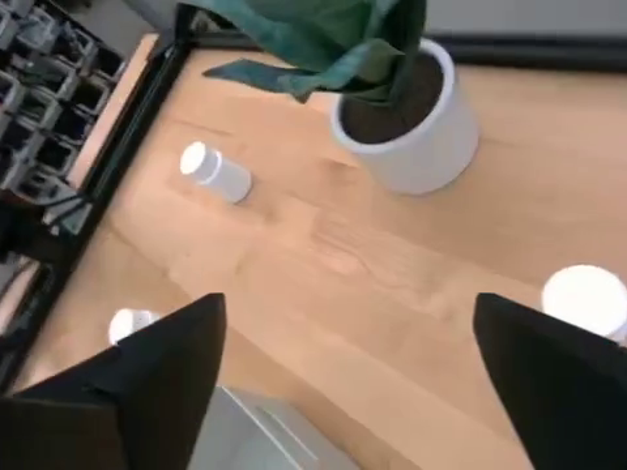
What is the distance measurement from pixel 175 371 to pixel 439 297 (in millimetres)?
261

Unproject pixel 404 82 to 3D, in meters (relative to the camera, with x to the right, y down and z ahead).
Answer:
(0.063, -0.105, 0.291)

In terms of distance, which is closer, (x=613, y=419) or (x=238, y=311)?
(x=613, y=419)

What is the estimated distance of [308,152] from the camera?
1.418 ft

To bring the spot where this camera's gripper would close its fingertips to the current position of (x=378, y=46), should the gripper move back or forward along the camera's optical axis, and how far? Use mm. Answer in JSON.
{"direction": "forward", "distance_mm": 91}

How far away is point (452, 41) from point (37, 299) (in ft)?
2.11

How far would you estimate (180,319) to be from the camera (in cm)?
8.6

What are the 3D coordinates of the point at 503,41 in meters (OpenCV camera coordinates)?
(0.151, -0.154, 0.335)

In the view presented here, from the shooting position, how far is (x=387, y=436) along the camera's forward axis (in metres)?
0.30

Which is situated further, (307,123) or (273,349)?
(307,123)

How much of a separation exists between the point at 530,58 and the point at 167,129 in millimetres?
477

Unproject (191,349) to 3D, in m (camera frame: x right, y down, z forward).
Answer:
(-0.024, 0.022, 0.082)

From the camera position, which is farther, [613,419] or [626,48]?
[626,48]

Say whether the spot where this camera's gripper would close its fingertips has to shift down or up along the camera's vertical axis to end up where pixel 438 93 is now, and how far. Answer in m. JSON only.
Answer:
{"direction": "up", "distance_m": 0.114}

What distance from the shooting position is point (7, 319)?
64.9 centimetres

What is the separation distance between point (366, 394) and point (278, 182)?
0.753ft

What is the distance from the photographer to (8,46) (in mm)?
1910

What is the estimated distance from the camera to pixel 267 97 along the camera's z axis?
50.3 cm

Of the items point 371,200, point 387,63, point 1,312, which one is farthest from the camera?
point 1,312

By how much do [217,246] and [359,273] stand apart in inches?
7.21

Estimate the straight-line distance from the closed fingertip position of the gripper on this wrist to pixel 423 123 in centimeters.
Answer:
19.9

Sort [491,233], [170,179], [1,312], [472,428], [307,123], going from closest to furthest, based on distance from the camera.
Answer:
[472,428]
[491,233]
[307,123]
[170,179]
[1,312]

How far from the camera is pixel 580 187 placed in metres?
0.28

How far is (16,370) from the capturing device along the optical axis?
2.010 ft

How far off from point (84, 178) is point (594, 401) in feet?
2.47

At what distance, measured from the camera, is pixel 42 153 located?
2.12m

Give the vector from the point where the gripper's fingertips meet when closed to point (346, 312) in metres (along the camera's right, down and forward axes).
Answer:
(0.018, 0.045, 0.237)
